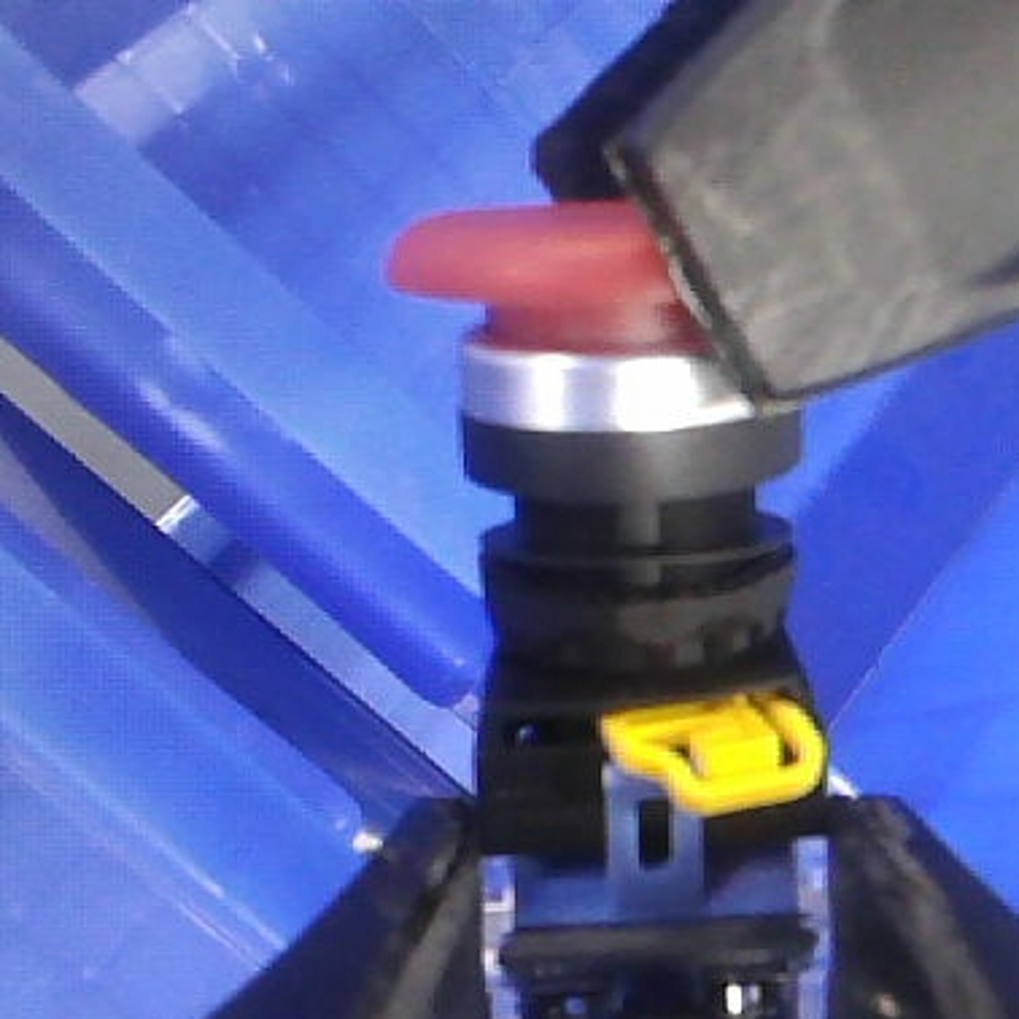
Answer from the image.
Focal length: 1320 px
Grasp planning: width of the dark red domed push button seen at <572, 276>, in centimetres? Roughly is fine.
1 centimetre
What is the depth value of the dark red domed push button seen at <572, 276>?
[1] 21 centimetres
[2] 10 centimetres
2
